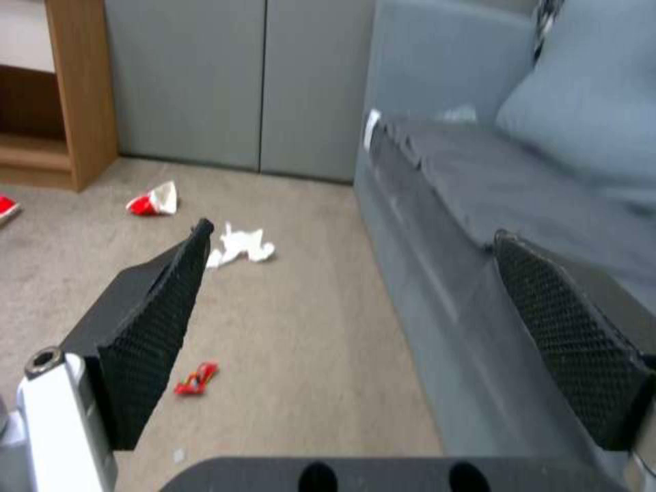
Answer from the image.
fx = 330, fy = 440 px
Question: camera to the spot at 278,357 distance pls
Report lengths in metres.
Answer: 0.660 m

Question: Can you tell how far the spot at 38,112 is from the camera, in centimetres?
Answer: 114.3 cm

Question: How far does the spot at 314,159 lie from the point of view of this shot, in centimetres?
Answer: 138.4 cm

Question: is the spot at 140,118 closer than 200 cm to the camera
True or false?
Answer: true

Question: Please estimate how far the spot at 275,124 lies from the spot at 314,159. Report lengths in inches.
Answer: 7.5 in

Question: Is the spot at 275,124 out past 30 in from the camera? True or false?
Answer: true

